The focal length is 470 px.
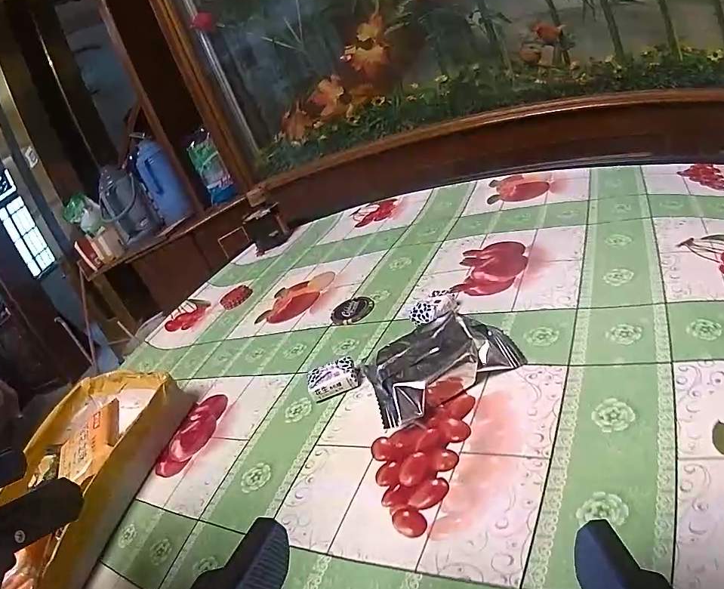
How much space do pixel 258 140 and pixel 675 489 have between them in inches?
62.83

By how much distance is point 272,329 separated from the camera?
443mm

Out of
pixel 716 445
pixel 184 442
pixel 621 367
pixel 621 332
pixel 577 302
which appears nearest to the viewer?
pixel 716 445

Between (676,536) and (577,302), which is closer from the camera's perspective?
(676,536)

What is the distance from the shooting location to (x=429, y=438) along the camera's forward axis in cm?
23.8

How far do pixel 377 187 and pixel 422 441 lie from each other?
47.07 inches

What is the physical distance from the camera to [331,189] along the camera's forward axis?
143.0 cm

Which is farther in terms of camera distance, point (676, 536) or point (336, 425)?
point (336, 425)

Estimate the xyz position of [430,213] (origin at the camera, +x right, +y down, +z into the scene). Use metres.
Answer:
(0.079, -0.098, 0.546)

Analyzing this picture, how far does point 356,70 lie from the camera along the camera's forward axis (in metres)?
1.231

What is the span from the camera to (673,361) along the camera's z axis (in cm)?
21.1

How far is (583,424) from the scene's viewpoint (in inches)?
7.98

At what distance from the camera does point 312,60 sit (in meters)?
1.289

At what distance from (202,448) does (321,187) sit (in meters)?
1.201

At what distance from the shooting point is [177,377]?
1.471ft

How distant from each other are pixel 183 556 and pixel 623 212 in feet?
1.460

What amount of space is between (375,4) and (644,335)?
4.034ft

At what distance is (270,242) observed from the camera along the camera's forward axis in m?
0.694

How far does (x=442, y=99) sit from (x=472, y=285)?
1034 mm

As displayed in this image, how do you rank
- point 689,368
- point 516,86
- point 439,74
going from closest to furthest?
point 689,368 → point 516,86 → point 439,74

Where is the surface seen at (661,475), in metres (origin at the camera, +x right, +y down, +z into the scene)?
(0.129, 0.073, 0.159)

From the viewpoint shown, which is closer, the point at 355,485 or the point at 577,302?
the point at 355,485

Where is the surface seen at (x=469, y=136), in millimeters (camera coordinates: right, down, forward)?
(267, -432, 1174)
